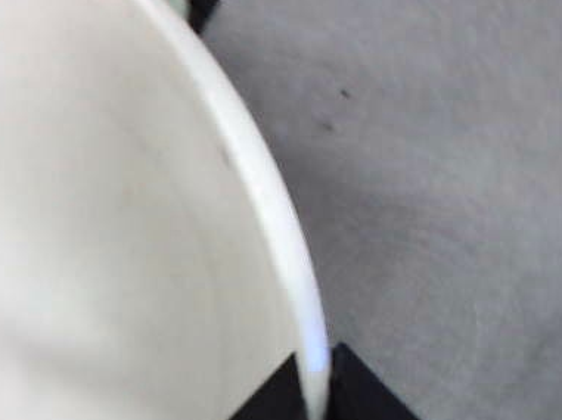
**The cream plate seen at (x=46, y=217) is how far from the spot at (x=531, y=350), in cm? Format: JSON**
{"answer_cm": 28.8}

**The spot at (x=170, y=261) is how far from the spot at (x=518, y=102), in cm? Format: JSON**
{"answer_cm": 30.4}

**The spot at (x=413, y=348) is how far from the spot at (x=90, y=202), in cm? Format: JSON**
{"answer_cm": 26.3}

